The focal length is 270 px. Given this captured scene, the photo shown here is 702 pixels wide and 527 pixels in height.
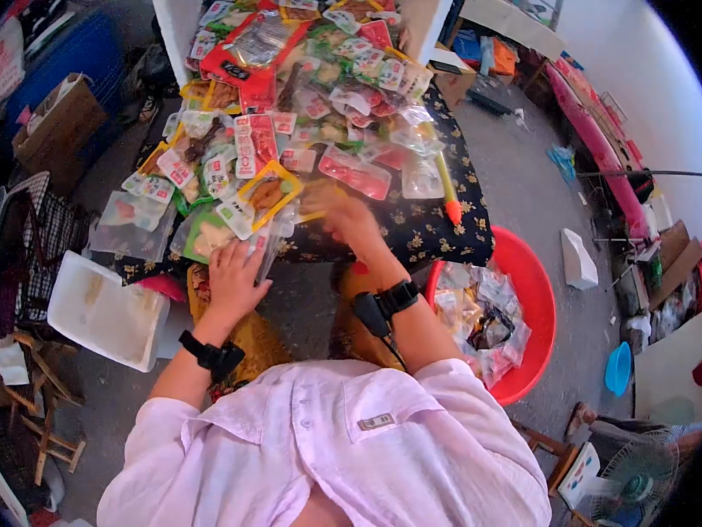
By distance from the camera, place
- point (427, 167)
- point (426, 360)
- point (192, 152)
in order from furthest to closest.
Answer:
point (427, 167), point (192, 152), point (426, 360)

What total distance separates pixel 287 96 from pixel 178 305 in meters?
0.615

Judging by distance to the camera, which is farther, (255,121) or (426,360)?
(255,121)

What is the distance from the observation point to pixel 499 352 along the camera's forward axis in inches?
34.47

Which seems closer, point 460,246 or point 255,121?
point 255,121

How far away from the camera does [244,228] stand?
1.356 feet

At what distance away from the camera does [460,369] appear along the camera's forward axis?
31.8cm

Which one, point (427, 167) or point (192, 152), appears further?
point (427, 167)

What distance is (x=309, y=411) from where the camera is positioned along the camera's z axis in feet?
0.847

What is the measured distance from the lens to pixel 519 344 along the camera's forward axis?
2.961 ft

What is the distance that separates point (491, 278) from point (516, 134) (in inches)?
52.08

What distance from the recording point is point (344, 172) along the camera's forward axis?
0.486 m

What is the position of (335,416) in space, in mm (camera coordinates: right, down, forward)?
(-14, 158, 245)

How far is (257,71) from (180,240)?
365 millimetres

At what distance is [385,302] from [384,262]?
2.24 inches

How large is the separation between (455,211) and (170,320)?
2.494 ft

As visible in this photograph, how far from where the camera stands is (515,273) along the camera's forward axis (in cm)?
98.8

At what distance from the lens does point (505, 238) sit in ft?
3.333

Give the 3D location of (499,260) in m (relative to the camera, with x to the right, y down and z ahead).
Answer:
(0.653, -0.013, 1.046)

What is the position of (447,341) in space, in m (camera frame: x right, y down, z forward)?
(0.142, 0.113, 0.364)

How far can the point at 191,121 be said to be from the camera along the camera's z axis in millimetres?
414

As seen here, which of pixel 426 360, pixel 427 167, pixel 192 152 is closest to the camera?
pixel 426 360

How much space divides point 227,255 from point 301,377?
8.63 inches
